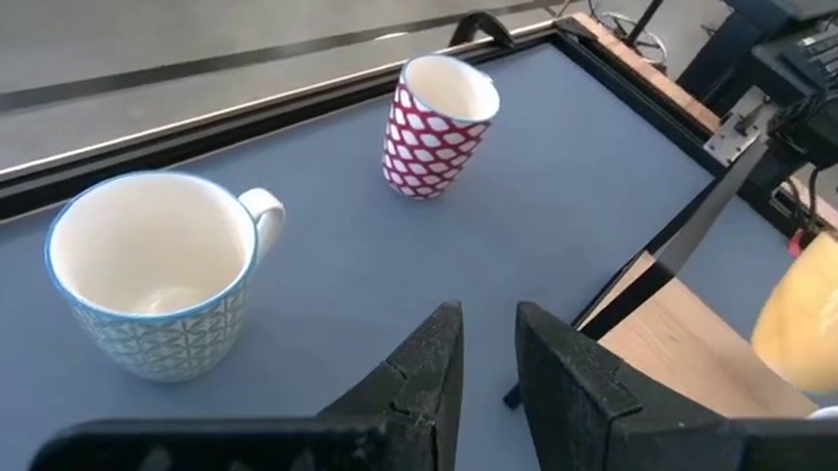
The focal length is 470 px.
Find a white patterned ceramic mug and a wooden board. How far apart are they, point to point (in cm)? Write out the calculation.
White patterned ceramic mug: at (158, 242), depth ≈ 26.3 cm
Wooden board: at (654, 76), depth ≈ 77.5 cm
Difference across the image ≈ 57.5 cm
Depth difference = 77.5 − 26.3 = 51.2 cm
Distance = √(difference across the image² + depth difference²) = √(57.5² + 51.2²) = 77.0 cm
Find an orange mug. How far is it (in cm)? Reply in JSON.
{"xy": [831, 323], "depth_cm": 30.4}
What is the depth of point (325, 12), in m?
2.160
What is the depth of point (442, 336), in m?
0.084
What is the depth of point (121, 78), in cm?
151.4
